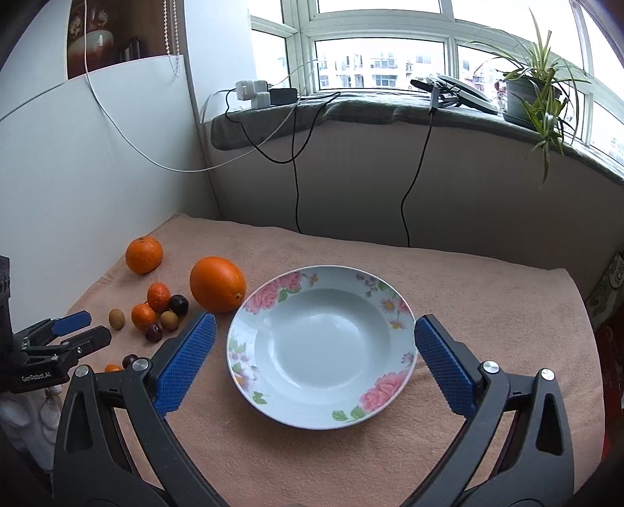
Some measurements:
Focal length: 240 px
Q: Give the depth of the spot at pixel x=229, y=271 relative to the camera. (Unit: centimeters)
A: Estimated at 25.6 cm.
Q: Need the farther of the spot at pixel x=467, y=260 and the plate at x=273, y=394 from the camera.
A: I think the spot at pixel x=467, y=260.
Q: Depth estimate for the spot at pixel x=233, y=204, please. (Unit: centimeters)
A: 60.0 cm or so.
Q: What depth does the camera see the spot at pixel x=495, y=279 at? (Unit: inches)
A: 10.1 in, roughly.
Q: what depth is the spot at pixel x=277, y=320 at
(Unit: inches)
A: Depth: 9.7 in.
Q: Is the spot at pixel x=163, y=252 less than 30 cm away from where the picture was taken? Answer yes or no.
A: no
